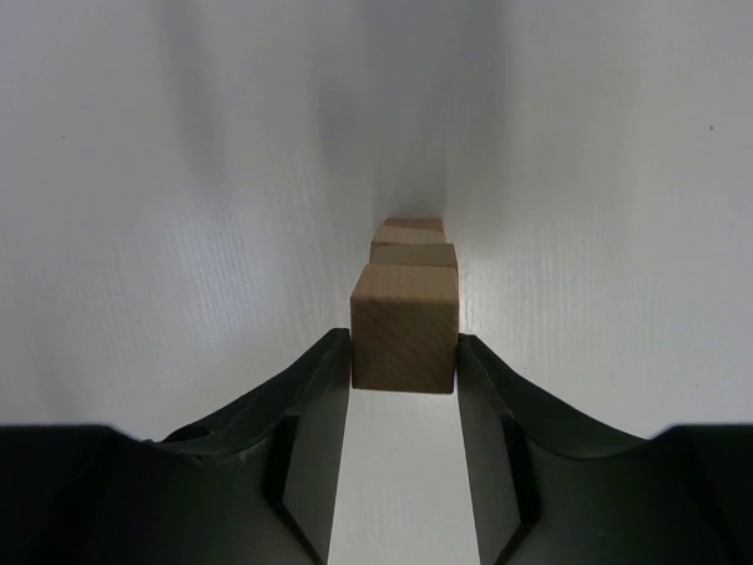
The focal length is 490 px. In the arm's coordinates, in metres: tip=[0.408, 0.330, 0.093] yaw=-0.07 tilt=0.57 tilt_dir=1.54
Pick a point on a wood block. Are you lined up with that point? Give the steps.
Wood block: pixel (405, 307)
Spot straight below the gripper: (398, 346)
Offset right in the image ≈ 0.002 m
Offset up in the image ≈ 0.015 m
Image right, in the arm's axes = (cos(yaw), sin(yaw)) = (cos(-0.07), sin(-0.07)) = (0.998, -0.070)
Image up, in the arm's axes = (-sin(yaw), cos(yaw)) = (0.070, 0.998)
Move = offset right × image right + offset up × image up = 0.002 × (0.998, -0.070) + 0.015 × (0.070, 0.998) = (0.003, 0.015) m
Target = tip + move = (0.408, 0.330) + (0.003, 0.015) = (0.411, 0.345) m
Length of the move = √(0.003² + 0.015²) = 0.015 m
Lined up (within 0.02 m)? 0.015 < 0.02, so yes
